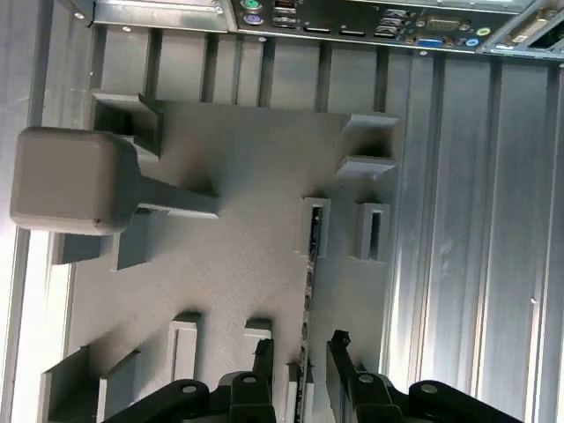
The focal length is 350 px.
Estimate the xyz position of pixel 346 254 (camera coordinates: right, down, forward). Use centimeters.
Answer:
(4.3, 2.5, 23.0)

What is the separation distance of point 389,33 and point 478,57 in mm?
71

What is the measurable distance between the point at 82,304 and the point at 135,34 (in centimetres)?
18.8

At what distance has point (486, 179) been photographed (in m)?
0.24

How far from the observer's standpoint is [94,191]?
9.4 cm

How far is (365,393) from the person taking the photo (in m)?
0.10

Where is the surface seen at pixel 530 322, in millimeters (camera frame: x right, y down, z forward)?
(170, 72, 234)

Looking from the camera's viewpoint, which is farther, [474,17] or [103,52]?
[103,52]

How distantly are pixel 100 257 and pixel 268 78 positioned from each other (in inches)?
6.52

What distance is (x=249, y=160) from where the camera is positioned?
23.2 centimetres

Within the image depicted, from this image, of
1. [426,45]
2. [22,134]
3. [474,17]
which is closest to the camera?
[22,134]

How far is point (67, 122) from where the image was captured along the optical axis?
0.24 metres

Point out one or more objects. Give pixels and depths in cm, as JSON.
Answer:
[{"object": "slotted block", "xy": [315, 227], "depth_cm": 20.9}, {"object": "grey fixture plate", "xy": [237, 264], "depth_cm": 23.1}]

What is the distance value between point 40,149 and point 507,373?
28.8 cm

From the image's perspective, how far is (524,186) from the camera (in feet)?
0.77

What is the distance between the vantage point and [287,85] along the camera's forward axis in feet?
0.78

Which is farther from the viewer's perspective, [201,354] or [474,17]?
[201,354]

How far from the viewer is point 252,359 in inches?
8.91
